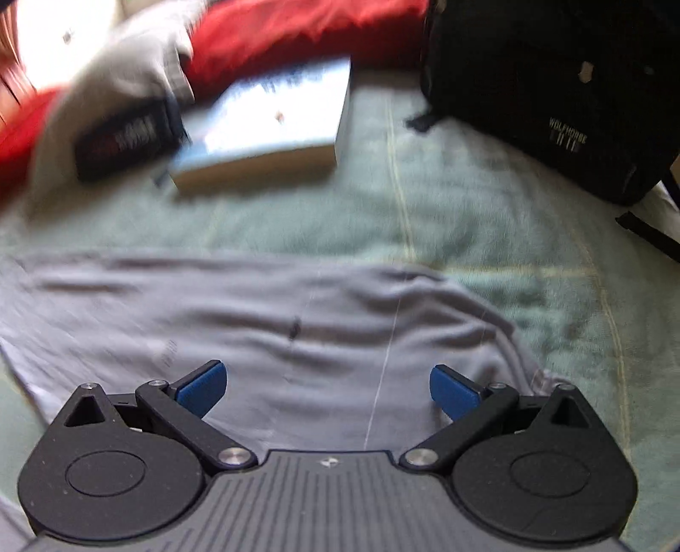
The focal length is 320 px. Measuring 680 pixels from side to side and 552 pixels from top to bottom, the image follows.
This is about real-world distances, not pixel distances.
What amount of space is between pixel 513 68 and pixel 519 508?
13.63 inches

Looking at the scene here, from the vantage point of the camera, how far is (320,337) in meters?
0.173

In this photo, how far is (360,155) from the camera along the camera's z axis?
0.865 feet

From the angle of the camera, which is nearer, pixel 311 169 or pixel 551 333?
pixel 551 333

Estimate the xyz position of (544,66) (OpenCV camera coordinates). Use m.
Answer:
(0.203, -0.215, 0.187)

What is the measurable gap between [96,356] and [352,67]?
494mm

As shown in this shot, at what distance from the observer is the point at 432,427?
0.137 m

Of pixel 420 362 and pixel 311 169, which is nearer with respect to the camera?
pixel 420 362

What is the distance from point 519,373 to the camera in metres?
0.146

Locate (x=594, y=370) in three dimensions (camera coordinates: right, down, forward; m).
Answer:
(0.161, 0.048, 0.138)

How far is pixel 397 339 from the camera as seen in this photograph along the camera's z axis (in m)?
0.167

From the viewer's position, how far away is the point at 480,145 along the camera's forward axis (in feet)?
0.864

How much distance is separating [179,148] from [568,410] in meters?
0.445

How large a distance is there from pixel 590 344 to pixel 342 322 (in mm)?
161

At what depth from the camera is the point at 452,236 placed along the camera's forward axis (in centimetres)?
20.3

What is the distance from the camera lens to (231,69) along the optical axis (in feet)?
1.328

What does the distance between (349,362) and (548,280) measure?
145 millimetres

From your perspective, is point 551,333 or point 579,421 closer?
point 579,421

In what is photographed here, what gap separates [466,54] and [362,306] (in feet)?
0.969

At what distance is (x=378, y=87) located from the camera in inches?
13.91

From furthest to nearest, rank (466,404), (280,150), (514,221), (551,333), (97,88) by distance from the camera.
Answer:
(97,88), (280,150), (514,221), (551,333), (466,404)

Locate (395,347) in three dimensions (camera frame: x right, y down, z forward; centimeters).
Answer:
(3.5, 2.9, 16.5)

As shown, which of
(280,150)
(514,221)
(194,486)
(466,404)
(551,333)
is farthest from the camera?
(280,150)
